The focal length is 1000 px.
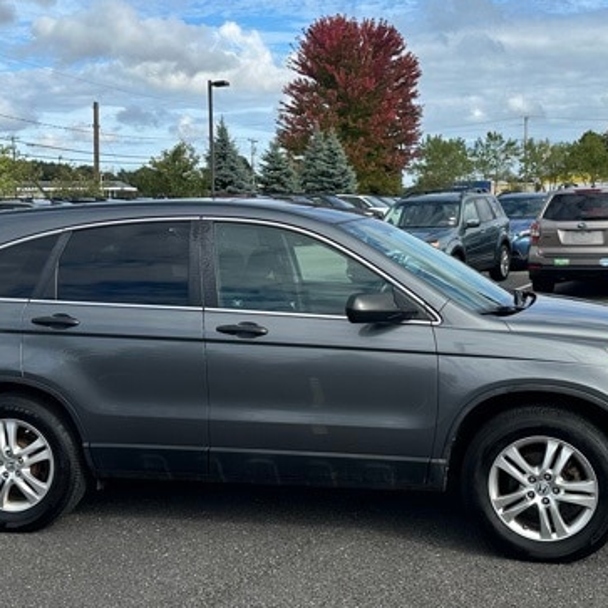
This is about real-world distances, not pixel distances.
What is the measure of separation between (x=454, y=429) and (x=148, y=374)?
4.90 feet

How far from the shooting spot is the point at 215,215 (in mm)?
5048

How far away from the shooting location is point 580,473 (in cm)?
448

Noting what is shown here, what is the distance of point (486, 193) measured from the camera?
1879 cm

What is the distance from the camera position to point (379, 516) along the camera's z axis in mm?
5224

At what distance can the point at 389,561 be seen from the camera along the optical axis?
4.61m

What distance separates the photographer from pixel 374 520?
5.18 metres

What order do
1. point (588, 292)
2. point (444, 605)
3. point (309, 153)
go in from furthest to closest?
point (309, 153) > point (588, 292) > point (444, 605)

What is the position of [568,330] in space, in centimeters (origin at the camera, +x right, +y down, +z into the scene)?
(121, 12, 456)

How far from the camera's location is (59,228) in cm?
526

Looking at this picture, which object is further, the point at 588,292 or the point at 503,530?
the point at 588,292

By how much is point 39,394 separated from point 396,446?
1826 millimetres

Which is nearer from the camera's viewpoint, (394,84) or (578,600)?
(578,600)

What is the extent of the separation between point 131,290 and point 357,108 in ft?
182

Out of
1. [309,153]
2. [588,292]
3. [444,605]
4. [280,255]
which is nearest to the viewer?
[444,605]

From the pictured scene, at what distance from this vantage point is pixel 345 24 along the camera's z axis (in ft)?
194

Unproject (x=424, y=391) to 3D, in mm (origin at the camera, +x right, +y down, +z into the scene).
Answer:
(548, 395, 4551)

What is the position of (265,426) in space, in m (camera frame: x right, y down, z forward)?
(-0.18, 0.57, 4.74)

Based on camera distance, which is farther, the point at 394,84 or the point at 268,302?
the point at 394,84

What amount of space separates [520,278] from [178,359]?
15.1 metres

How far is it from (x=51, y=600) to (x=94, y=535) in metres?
0.80

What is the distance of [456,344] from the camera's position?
14.9ft

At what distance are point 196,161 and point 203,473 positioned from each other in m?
56.9
